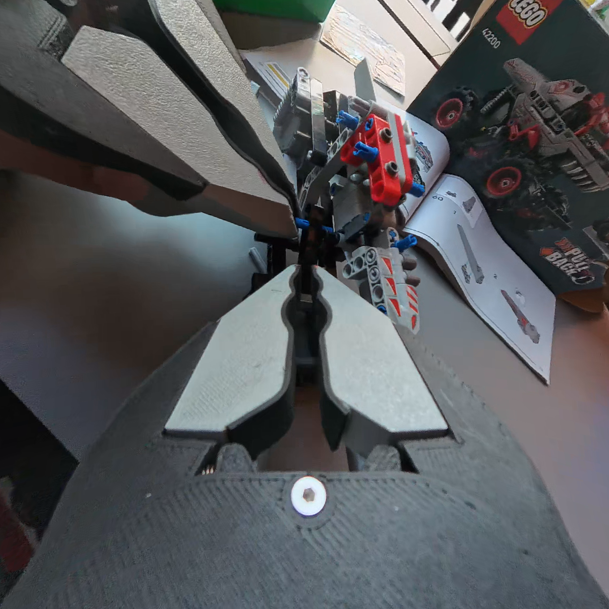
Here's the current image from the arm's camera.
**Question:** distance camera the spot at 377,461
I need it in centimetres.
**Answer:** About 5.9 cm.

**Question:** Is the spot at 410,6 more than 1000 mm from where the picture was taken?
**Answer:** no

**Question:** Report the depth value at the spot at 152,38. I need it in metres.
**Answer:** 0.087 m from the camera.

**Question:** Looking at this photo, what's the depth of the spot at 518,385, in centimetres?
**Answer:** Approximately 24.3 cm.

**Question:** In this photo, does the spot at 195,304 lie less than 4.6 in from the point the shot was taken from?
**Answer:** no

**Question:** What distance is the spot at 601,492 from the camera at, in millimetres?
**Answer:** That's 240 mm.

